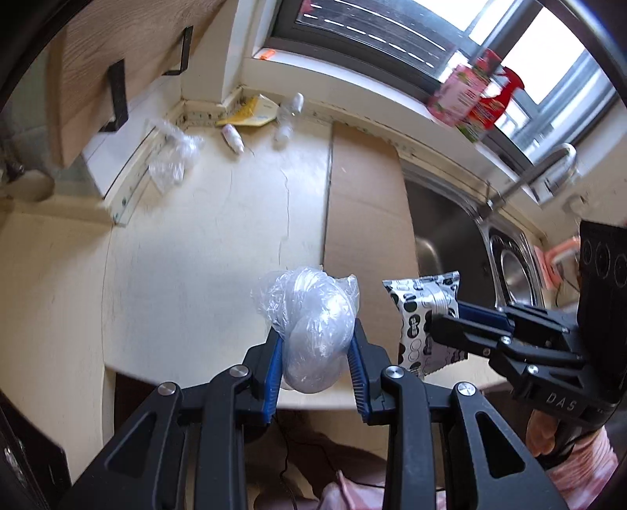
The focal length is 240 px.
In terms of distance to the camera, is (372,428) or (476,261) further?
(372,428)

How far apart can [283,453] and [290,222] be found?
94.6 centimetres

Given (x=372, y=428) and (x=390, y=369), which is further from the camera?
(x=372, y=428)

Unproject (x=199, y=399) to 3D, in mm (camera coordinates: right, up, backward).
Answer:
(-36, -43, -63)

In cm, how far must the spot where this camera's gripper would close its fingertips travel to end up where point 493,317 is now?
12.6

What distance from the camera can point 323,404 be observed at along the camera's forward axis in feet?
0.812

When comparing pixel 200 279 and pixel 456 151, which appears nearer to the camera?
pixel 200 279

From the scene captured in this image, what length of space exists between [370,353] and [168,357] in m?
0.233

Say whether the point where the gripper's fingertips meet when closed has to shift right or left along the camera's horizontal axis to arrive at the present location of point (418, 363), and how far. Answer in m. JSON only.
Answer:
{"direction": "right", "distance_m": 0.075}

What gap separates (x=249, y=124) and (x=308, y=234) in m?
0.228

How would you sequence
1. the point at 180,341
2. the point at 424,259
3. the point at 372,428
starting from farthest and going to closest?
the point at 372,428, the point at 424,259, the point at 180,341

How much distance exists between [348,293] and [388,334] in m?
0.217

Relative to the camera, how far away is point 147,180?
29.0 cm

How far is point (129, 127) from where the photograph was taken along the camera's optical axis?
0.768 ft

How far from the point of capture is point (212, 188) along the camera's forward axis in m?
0.318

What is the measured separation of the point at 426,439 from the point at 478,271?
0.618 meters

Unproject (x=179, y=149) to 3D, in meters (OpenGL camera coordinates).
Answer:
(-0.194, 0.170, -0.287)

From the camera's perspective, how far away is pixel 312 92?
415 mm

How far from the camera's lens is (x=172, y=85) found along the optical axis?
29.1cm

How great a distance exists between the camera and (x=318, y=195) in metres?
0.367

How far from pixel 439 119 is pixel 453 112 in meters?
0.047

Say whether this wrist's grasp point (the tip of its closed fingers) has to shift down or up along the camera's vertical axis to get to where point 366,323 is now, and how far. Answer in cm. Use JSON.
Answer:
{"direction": "down", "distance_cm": 3.8}

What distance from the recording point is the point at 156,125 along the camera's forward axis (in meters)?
0.266

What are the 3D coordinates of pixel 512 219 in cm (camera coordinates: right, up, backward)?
(72.4, 17.0, -64.2)

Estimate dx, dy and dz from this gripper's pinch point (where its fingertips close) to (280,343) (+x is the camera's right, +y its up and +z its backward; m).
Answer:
(-0.013, 0.003, 0.036)

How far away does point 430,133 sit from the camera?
470 mm

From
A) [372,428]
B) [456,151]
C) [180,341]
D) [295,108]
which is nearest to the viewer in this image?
[180,341]
